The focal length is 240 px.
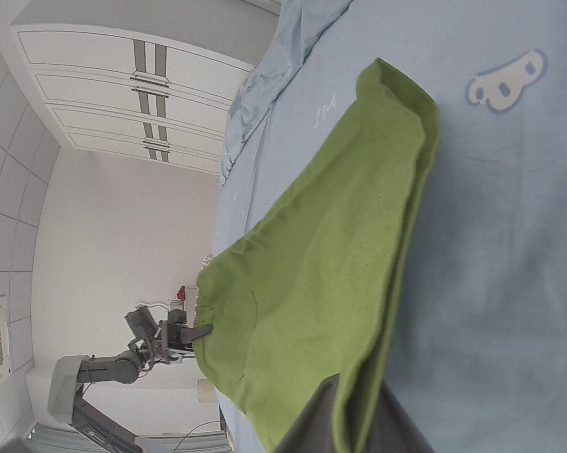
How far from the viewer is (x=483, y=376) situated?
0.07m

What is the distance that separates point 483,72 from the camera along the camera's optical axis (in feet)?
0.33

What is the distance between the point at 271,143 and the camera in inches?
20.51

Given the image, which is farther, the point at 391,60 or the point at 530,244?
the point at 391,60

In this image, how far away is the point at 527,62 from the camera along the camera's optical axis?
0.07 m

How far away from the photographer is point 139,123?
68.75 inches

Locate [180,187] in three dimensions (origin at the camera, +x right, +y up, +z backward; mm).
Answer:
(-1199, 462, -2806)

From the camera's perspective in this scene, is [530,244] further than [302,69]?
No

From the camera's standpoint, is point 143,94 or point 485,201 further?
point 143,94

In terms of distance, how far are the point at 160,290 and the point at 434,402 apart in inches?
147.50

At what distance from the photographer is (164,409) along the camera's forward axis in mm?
2891

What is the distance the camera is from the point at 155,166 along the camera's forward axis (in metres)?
2.55

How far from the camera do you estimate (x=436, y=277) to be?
0.11 metres

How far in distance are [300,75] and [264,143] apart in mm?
186

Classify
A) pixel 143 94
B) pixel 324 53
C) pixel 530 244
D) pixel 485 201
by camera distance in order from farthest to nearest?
1. pixel 143 94
2. pixel 324 53
3. pixel 485 201
4. pixel 530 244

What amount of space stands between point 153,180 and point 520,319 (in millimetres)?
3106

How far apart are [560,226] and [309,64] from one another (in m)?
0.48

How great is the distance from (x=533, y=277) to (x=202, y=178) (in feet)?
9.84

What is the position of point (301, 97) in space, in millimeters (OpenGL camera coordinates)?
(24, 229, -408)

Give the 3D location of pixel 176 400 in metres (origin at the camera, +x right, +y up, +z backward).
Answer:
(-1.707, -2.434, -2.978)

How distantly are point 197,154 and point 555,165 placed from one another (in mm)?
2405

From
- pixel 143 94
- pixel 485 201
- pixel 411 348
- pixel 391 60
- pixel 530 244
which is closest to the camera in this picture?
pixel 530 244

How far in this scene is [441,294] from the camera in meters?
0.11
